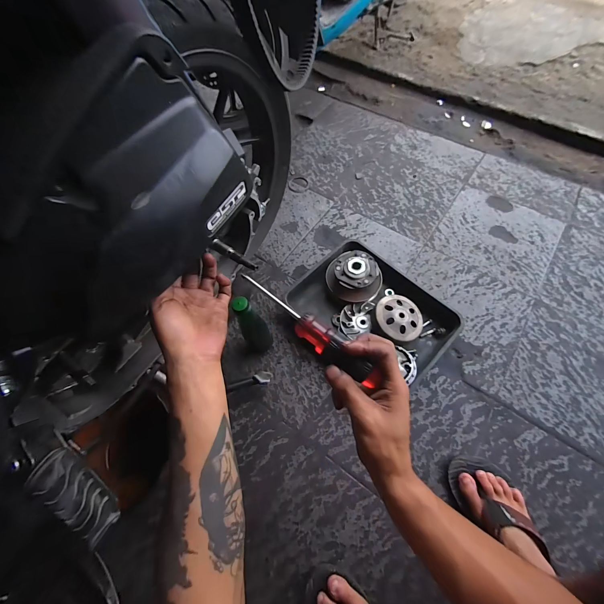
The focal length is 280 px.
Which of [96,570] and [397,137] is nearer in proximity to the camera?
[96,570]

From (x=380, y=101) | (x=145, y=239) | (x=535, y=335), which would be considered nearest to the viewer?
(x=145, y=239)

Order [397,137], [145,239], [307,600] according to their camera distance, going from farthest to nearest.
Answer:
[397,137]
[307,600]
[145,239]

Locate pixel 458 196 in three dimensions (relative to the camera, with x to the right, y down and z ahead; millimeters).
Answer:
(473, -320, 838)

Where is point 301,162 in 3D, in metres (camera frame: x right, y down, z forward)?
(-0.002, -0.470, 0.929)

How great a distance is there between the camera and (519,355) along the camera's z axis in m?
0.626

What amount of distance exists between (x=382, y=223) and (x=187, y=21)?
2.039 feet

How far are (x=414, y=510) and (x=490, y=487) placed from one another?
1.205 ft

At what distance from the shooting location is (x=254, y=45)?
0.297 metres

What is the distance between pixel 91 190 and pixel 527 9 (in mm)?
2259

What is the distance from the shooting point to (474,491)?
1.613ft

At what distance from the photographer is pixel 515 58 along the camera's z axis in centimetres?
121.2

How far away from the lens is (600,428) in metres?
0.553

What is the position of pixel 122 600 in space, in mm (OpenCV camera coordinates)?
(-290, 483, 446)

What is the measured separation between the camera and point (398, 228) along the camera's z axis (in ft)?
2.623

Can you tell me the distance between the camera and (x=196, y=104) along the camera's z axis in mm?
253

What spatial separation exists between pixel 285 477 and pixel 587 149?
145.5cm

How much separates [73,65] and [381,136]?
39.22 inches

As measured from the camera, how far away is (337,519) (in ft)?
1.675

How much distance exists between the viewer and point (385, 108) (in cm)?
110.0

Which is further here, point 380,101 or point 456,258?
point 380,101

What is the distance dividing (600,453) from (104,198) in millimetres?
879

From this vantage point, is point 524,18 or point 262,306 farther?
point 524,18
